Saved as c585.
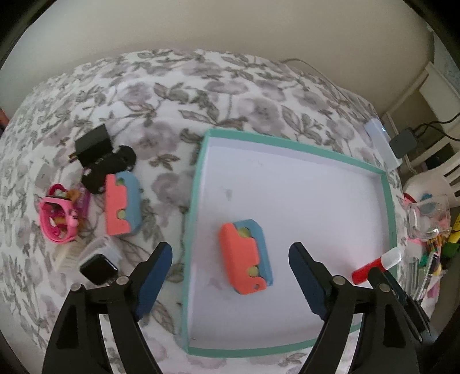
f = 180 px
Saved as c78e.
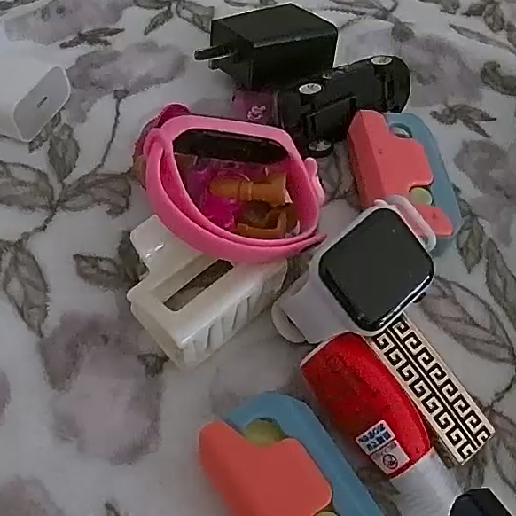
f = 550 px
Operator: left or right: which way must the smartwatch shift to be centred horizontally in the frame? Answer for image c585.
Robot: right
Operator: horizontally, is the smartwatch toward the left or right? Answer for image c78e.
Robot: right
